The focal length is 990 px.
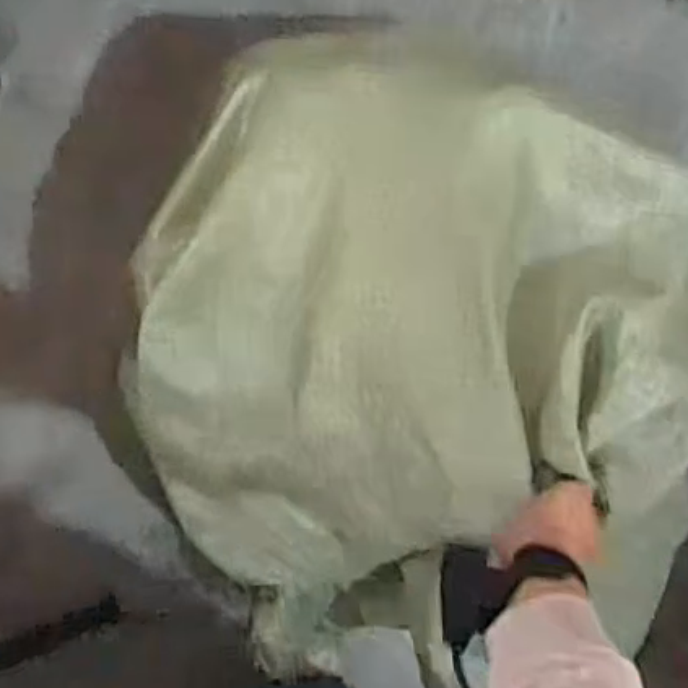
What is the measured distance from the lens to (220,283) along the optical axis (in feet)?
2.98

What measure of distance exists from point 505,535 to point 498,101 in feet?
1.18

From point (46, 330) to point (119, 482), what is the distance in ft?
0.69

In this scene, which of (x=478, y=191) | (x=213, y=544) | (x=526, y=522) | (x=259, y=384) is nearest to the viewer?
(x=526, y=522)

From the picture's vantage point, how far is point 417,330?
0.81 meters

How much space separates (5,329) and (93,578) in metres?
0.33

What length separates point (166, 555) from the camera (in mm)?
1239

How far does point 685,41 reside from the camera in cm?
129.1

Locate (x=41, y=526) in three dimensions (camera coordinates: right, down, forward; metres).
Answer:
(-0.366, 0.220, 1.220)

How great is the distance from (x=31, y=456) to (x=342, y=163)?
1.988 feet

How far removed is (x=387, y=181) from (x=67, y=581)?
0.68 metres

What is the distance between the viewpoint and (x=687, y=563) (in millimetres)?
1283

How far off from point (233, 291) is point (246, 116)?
160mm

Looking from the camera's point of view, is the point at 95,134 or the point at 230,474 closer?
the point at 230,474

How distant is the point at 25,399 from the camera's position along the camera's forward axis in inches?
49.12

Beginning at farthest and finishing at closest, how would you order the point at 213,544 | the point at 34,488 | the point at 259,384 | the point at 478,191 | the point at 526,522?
the point at 34,488 → the point at 213,544 → the point at 259,384 → the point at 478,191 → the point at 526,522

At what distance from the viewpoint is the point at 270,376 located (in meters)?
0.90

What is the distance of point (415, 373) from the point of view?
808mm

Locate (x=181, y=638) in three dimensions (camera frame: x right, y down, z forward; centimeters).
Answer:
(-20.0, 36.3, 123.6)

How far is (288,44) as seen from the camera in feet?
3.02

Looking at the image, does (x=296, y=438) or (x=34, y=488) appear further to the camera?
(x=34, y=488)

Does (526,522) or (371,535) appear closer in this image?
(526,522)

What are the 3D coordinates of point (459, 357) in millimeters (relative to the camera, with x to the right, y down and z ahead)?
(92, 10, 788)
